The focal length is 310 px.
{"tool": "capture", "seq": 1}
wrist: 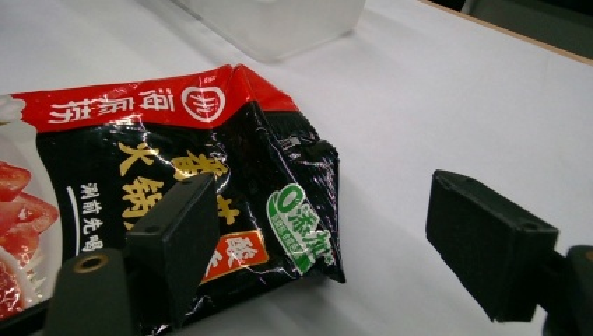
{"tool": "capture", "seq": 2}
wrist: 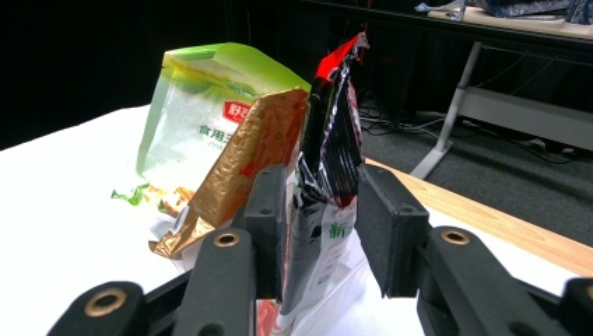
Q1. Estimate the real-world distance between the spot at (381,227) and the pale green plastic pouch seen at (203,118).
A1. 223mm.

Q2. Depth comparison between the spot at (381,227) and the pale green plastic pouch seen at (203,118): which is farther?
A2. The pale green plastic pouch seen at (203,118).

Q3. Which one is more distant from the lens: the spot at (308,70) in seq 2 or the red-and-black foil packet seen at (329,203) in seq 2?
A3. The spot at (308,70) in seq 2.

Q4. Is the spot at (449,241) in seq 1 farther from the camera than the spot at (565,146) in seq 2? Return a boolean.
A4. False

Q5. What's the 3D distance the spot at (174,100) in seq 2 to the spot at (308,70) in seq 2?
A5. 1429mm.

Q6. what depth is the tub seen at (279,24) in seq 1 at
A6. 227mm.

